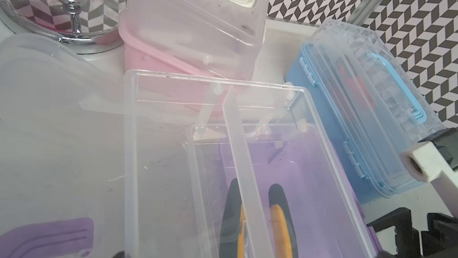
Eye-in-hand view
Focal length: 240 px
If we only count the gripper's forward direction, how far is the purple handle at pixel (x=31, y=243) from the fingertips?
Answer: 71 millimeters.
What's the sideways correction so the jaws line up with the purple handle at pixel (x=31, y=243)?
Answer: Left: 170 millimeters.
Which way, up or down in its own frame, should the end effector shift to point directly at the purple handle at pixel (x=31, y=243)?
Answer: Down.
